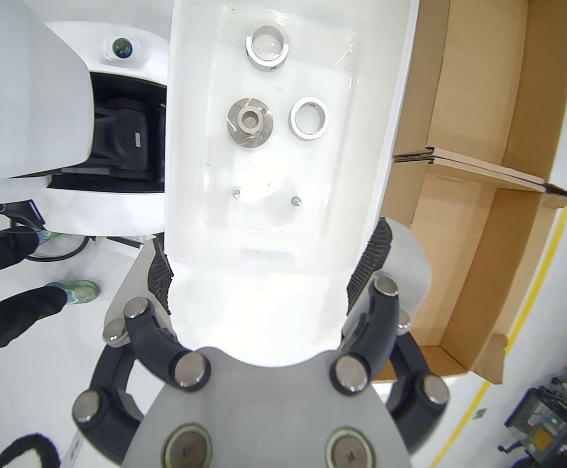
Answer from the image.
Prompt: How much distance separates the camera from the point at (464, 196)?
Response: 31.7 cm

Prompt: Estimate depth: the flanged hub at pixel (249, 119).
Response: 25.1 cm

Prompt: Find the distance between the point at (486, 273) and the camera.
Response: 32.7 cm

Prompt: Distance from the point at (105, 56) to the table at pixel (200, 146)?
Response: 45.3 cm

